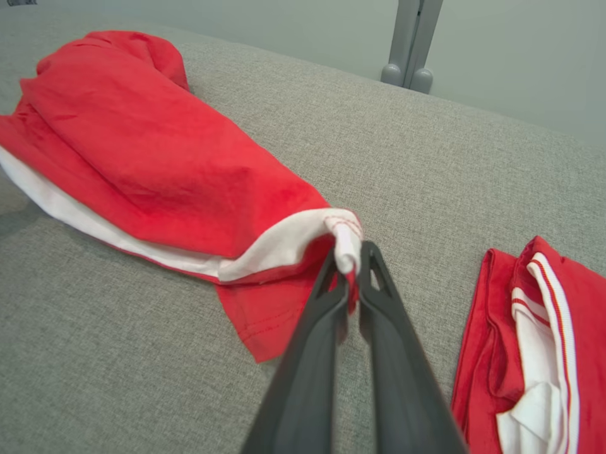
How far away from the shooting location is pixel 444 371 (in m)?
0.159

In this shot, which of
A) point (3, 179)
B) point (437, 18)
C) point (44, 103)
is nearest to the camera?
point (44, 103)

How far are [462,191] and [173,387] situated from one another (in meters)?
0.225

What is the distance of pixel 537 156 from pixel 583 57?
1.097 feet

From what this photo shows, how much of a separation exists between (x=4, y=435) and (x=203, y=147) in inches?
6.95

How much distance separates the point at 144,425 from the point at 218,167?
13.3 centimetres

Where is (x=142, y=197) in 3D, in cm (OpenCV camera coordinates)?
(-9.0, -1.7, 18.7)

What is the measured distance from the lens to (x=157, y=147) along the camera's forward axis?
0.602 ft

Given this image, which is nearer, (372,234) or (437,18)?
(372,234)

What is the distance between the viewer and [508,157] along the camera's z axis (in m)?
0.247

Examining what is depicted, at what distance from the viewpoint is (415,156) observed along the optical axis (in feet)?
0.808

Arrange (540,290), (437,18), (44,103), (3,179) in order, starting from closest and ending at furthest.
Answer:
(540,290)
(44,103)
(3,179)
(437,18)

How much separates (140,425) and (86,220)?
0.402 feet

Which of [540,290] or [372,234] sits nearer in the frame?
[540,290]

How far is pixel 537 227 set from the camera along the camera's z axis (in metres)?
0.206

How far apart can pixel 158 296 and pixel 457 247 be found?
0.187m

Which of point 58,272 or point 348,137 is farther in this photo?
point 348,137

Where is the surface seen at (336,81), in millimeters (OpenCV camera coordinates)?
(34, -147, 309)

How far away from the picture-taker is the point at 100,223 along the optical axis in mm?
203

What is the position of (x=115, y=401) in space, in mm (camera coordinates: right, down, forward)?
(-94, 88, 165)

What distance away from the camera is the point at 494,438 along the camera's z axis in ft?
0.440

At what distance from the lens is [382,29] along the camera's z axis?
1.667 ft

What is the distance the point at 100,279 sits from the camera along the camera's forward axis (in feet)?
0.646
